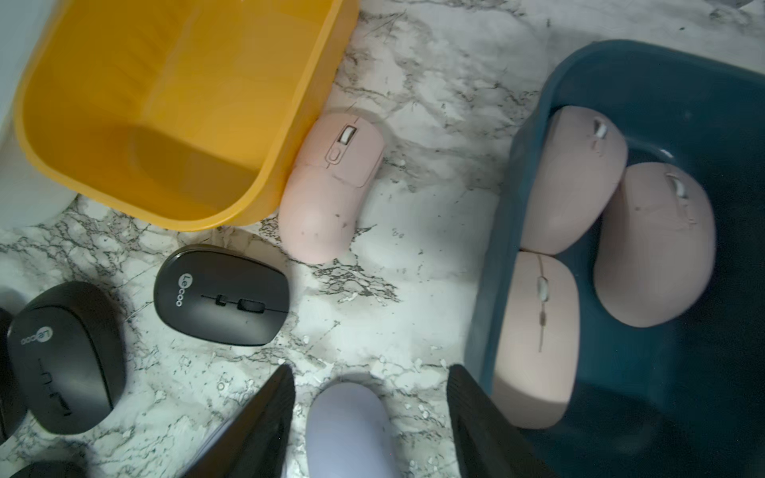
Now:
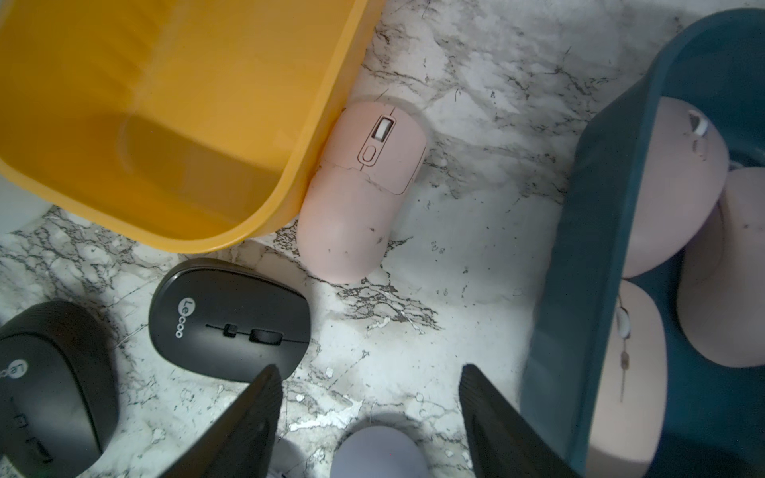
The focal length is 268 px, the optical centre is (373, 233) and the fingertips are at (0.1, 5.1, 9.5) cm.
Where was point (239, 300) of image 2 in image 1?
[229, 276]
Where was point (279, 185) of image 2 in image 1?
[258, 178]
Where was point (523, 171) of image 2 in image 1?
[468, 169]
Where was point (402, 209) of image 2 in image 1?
[366, 201]
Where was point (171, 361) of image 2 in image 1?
[172, 327]
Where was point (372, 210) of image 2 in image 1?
[337, 200]
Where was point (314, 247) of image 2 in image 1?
[292, 233]
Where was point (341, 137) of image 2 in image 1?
[312, 142]
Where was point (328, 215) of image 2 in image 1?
[301, 205]
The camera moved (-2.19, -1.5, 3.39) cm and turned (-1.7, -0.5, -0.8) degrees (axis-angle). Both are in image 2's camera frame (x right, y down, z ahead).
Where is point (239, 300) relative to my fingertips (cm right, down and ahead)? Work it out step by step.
In image 1: (229, 276)
Lens distortion: small
With the camera's turn undone = (229, 276) rotated by (1.7, 0.5, 0.8) degrees = (232, 266)
Shift in y = 266 - 300 = -34 px
Pixels from centre = 266 - 233 = 33 px
Depth = (focal length * move down - pixels from centre * move ahead) / shift = (268 * (-1.5) - 33 * 3.39) / (-34) = (-402 - 111.87) / (-34) = -513.87 / (-34) = 15.1 cm
Right of the camera: about -7.6 cm
Down from the camera: about 3.5 cm
From the fingertips = (right, down, depth) - fingertips = (-7.6, 3.5, 15.1) - (0.1, 5.1, 9.5) = (-7.7, -1.6, 5.6) cm
Between the fingers? no
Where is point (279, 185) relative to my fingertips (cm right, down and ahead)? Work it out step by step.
In image 1: (258, 178)
Lens distortion: small
With the camera's turn undone = (258, 178) rotated by (1.7, 0.5, 0.8) degrees = (261, 168)
Shift in x = 261 - 279 = -18 px
Pixels from centre = 261 - 373 = -112 px
Depth = (focal length * move right - pixels from centre * move ahead) / shift = (268 * (-2.19) - (-112) * 3.39) / (-18) = (-586.92 - (-379.68)) / (-18) = -207.24 / (-18) = 11.5 cm
Right of the camera: about -4.1 cm
Down from the camera: about -1.9 cm
From the fingertips = (right, down, depth) - fingertips = (-4.1, -1.9, 11.5) - (0.1, 5.1, 9.5) = (-4.2, -7.0, 2.0) cm
Between the fingers? no
